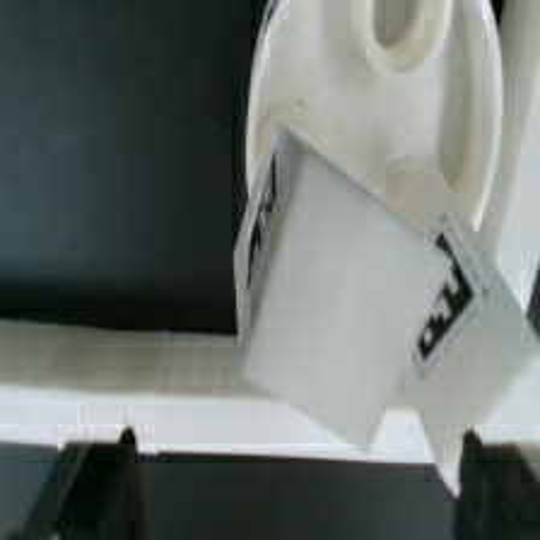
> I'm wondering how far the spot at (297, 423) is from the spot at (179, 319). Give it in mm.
72
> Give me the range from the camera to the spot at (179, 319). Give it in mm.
211
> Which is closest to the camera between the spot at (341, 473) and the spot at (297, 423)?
spot at (297, 423)
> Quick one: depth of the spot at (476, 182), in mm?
169
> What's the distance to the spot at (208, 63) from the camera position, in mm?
174
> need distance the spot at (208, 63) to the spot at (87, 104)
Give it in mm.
58
